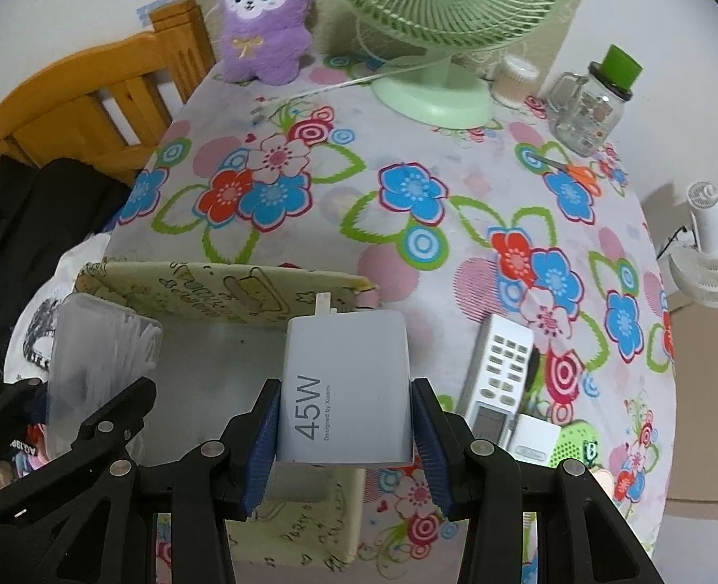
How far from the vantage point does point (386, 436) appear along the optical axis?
95 mm

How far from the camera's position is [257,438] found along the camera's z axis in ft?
0.264

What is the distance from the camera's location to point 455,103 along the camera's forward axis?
34.8 cm

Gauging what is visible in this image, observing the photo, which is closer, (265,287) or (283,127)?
(265,287)

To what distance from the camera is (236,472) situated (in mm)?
68

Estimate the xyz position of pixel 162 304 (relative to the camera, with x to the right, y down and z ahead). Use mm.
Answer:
(-144, 8, 202)

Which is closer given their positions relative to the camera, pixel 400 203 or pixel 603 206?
pixel 400 203

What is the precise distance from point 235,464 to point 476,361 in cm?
21.6

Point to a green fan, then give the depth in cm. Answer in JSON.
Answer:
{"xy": [432, 87], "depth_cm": 35.2}

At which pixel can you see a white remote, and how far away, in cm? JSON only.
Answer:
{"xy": [495, 370], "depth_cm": 22.9}

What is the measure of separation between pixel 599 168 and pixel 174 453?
25.24 inches

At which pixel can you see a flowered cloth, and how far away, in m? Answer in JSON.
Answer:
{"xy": [427, 202], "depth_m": 0.306}

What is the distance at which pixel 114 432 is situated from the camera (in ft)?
0.278

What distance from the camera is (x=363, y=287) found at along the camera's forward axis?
0.165m

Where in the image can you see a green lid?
(622, 67)

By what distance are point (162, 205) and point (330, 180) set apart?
0.186m

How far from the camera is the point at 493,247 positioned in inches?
11.47

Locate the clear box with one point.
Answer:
(100, 355)

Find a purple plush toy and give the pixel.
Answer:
(266, 20)

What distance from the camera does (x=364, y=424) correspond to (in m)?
0.097

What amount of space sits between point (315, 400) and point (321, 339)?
23 millimetres

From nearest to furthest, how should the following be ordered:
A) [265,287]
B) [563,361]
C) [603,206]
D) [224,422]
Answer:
1. [265,287]
2. [224,422]
3. [563,361]
4. [603,206]

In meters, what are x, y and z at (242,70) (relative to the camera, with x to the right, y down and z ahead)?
(-0.159, -0.316, 0.348)
